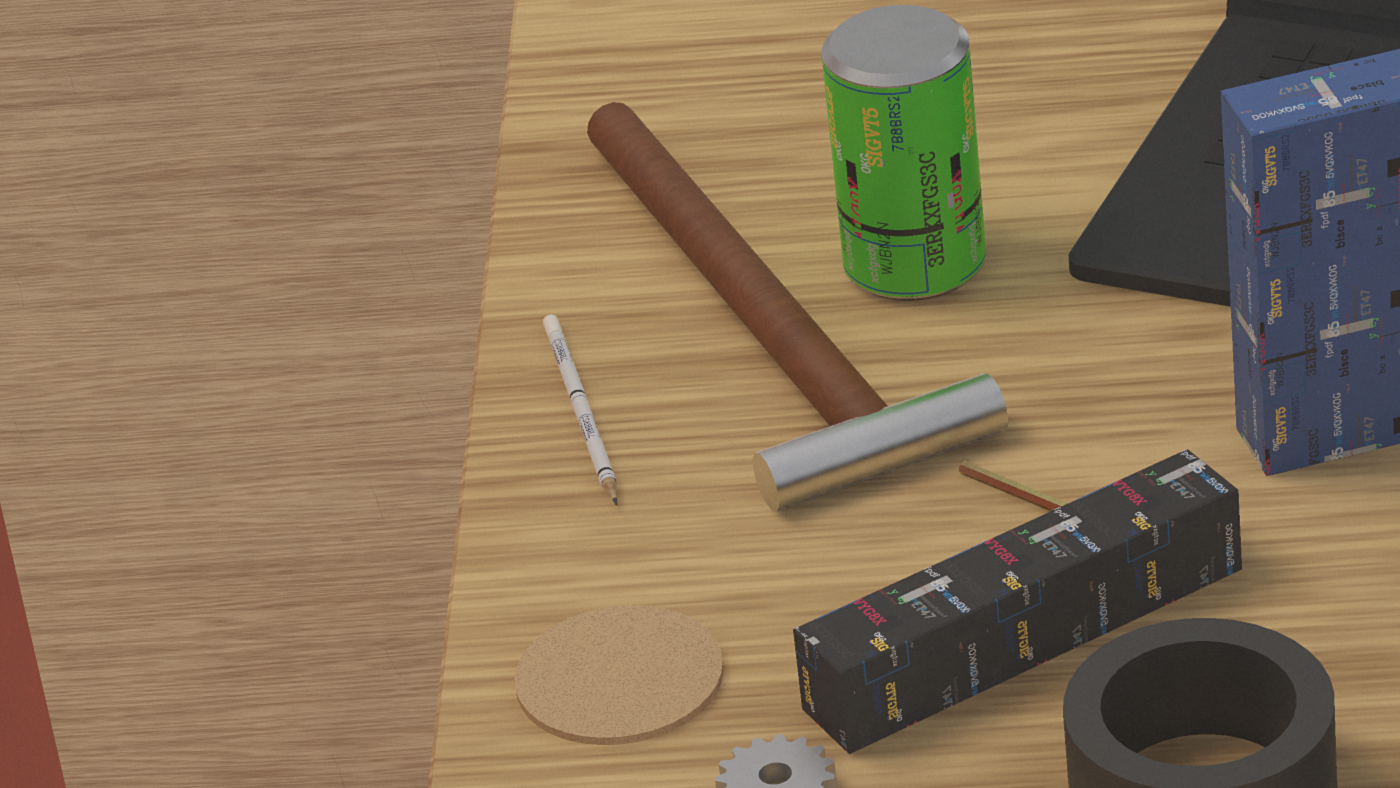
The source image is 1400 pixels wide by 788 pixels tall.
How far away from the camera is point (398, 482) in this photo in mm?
3250

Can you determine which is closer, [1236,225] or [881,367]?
[1236,225]

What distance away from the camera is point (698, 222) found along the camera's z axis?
224.8 centimetres

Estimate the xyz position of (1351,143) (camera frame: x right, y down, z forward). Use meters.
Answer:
(0.267, -0.103, 2.003)

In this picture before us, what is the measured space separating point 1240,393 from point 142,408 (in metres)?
1.395

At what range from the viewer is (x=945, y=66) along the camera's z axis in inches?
84.92

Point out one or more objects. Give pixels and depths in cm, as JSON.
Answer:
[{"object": "pen", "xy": [581, 406], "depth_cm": 217.0}]

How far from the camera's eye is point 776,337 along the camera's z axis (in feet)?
7.132

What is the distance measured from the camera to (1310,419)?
207.7cm

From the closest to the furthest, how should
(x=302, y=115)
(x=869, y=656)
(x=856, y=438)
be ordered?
(x=869, y=656), (x=856, y=438), (x=302, y=115)

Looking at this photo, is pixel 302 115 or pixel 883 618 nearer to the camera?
pixel 883 618

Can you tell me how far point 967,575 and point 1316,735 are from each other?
7.01 inches

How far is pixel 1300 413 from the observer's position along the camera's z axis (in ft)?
6.804

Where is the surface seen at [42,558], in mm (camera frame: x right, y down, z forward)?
(-433, 108, 3222)

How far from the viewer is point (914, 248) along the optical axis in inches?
86.65

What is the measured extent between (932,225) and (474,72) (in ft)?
4.928

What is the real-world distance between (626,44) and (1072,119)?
0.239 m

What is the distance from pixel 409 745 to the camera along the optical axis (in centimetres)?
302.6
